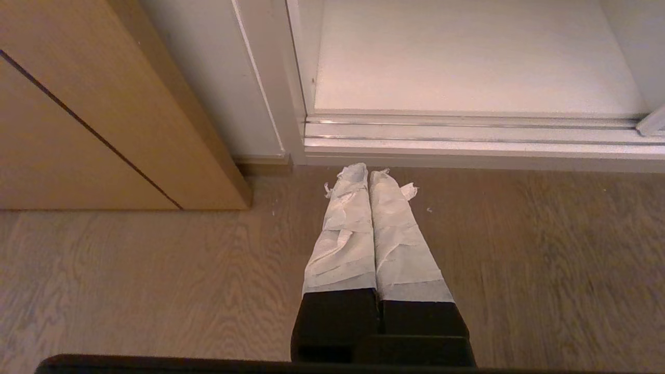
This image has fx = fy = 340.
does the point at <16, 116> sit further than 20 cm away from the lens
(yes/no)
Yes
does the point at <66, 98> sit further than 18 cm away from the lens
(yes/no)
Yes
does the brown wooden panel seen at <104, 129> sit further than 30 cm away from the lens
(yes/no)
Yes
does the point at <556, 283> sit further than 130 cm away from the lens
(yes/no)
No
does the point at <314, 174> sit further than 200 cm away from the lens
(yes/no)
No
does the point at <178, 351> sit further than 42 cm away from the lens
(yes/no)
Yes
